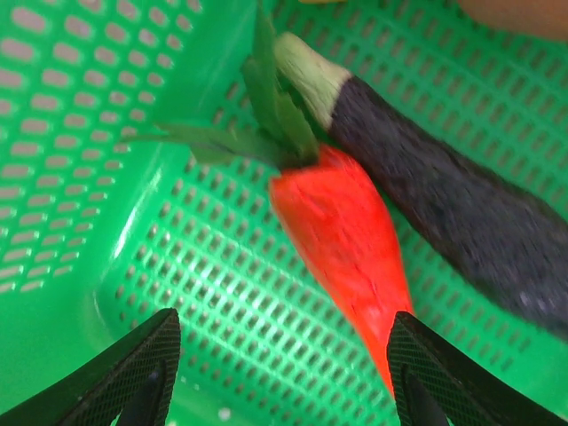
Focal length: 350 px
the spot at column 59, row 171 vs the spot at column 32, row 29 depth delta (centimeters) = 3.1
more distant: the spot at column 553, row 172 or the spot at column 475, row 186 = spot at column 553, row 172
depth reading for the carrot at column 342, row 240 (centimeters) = 11.3
